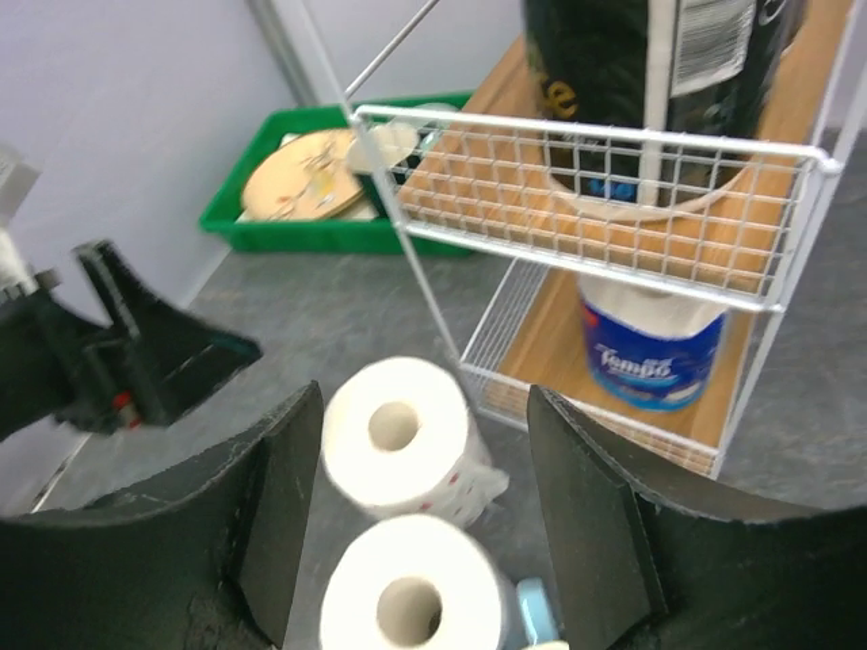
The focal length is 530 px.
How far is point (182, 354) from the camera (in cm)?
29.3
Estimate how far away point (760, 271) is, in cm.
21.6
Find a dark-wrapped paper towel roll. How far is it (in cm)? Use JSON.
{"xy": [679, 67], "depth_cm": 18.3}
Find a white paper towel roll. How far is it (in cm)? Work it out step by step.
Position in the image: (404, 452)
Endpoints: (339, 488), (471, 416)
Size in the image = sqrt((471 - 339)^2 + (488 - 416)^2) = 150 px
Physical size: about 10.1 cm
Depth = focal length * physical size / size in the image = 530 * 10.1 / 150 = 35.7 cm
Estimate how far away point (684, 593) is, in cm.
6.0
